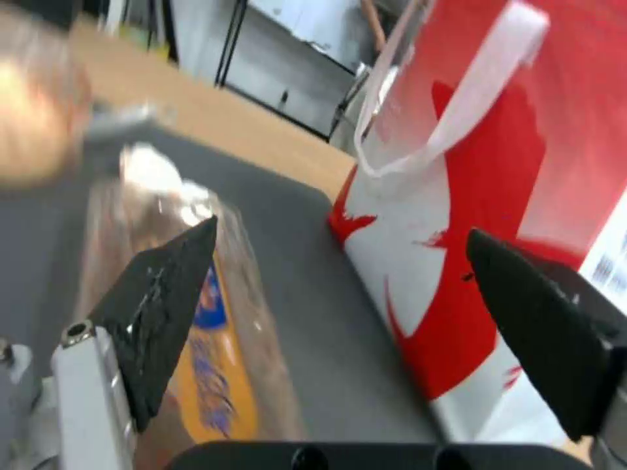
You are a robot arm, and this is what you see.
[INFO] the point at (321, 101) camera depth (cm): 328.4
[INFO] camera range to the point at (332, 334) (cm): 28.9
[INFO] the point at (290, 393) to the point at (401, 44) dist (cm): 23.8
[INFO] true distance the point at (337, 172) to the point at (284, 236) (cm): 31.6
